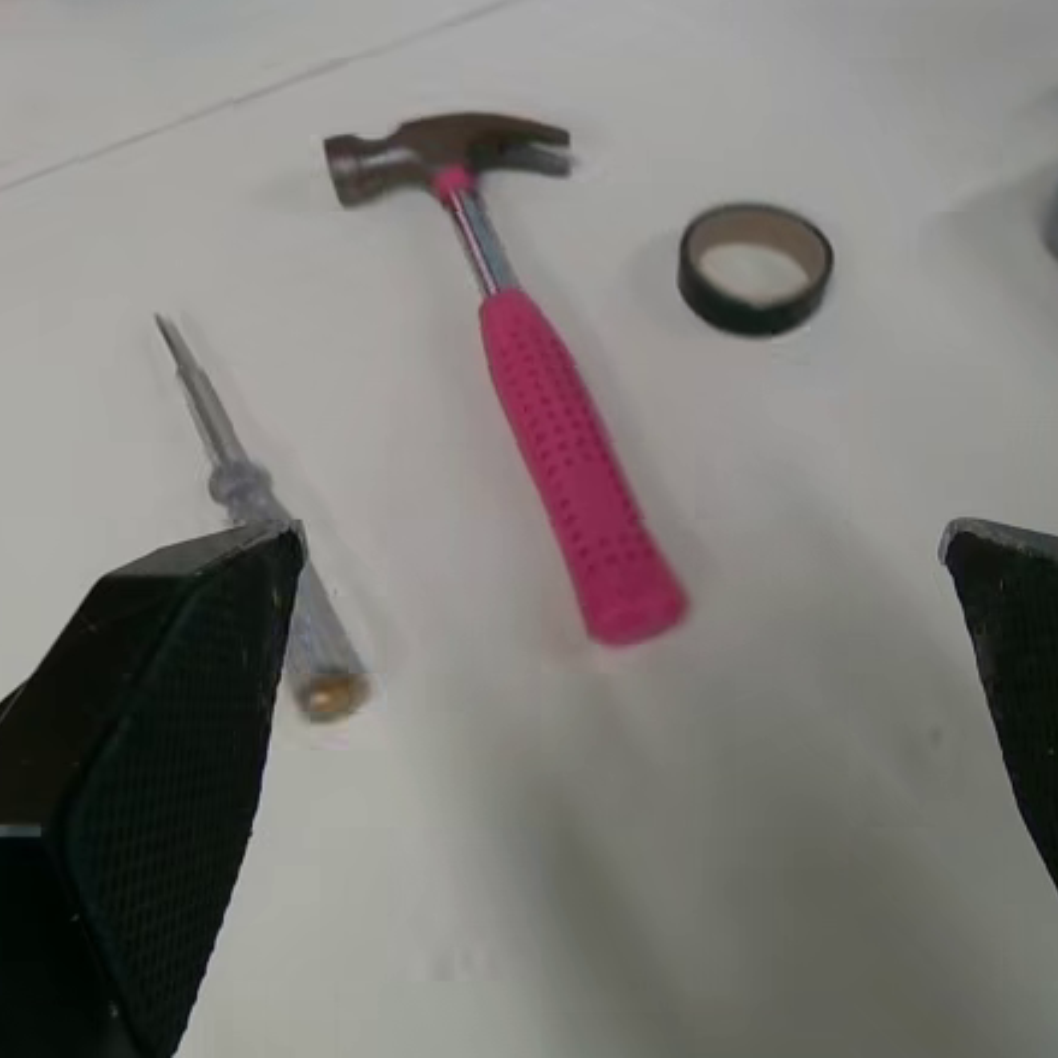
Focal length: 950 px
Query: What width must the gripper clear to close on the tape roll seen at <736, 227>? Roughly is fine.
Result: 4 cm or so.
